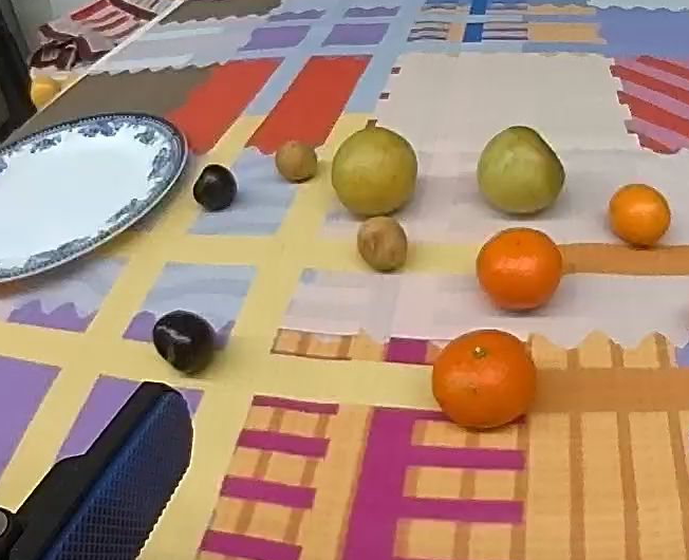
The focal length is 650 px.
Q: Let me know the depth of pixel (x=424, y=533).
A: 22.8 cm.
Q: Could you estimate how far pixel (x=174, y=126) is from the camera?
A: Estimated at 48.0 cm.
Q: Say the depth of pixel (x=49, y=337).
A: 33.8 cm from the camera.
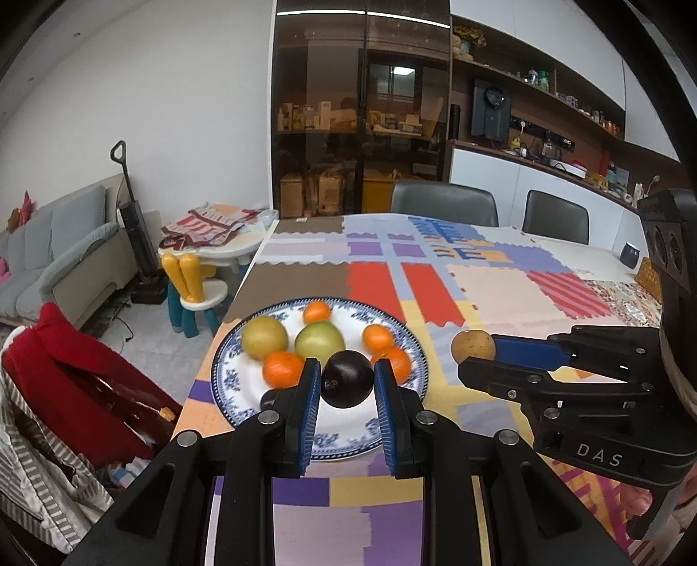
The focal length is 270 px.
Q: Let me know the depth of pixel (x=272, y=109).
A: 104.0 cm.
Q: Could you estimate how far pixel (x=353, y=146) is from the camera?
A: Estimated at 123.6 cm.
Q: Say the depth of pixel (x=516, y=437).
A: 6.0 cm from the camera.
